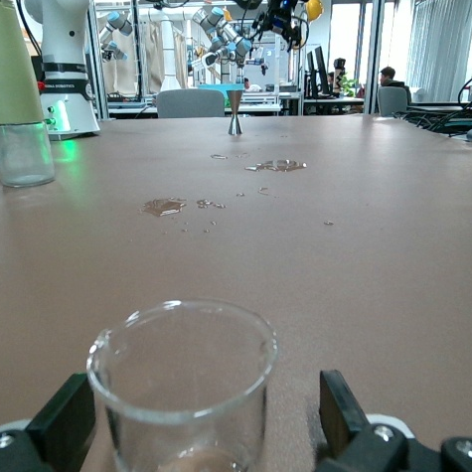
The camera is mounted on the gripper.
| the cup at [179, 373] depth along approach from the gripper tips | 12 mm. |
| gripper lateral delta to the cup at [179, 373] | Left 14 mm. |
